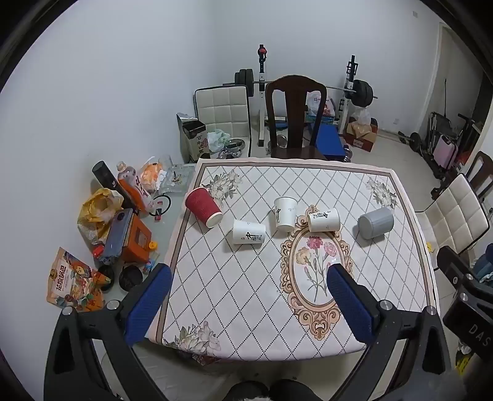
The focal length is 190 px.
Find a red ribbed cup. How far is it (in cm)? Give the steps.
Position in the image: (201, 204)
Edges: (190, 192), (219, 222)
Apparent span = sqrt((219 - 190)^2 + (222 - 192)^2) = 42 px
Real span: about 13.2 cm
Depth = focal length * real span / apparent span = 190 * 13.2 / 42 = 59.7 cm
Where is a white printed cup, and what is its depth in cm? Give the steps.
Position in the image: (245, 231)
Edges: (232, 231), (265, 231)
Apparent span = 265 - 232 = 33 px
Real span: about 9.1 cm
Depth = focal length * real span / apparent span = 190 * 9.1 / 33 = 52.4 cm
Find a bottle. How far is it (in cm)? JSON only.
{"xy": [129, 179], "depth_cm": 51.6}
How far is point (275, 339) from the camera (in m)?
0.388
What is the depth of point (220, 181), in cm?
71.8
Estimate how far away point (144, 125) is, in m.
0.738
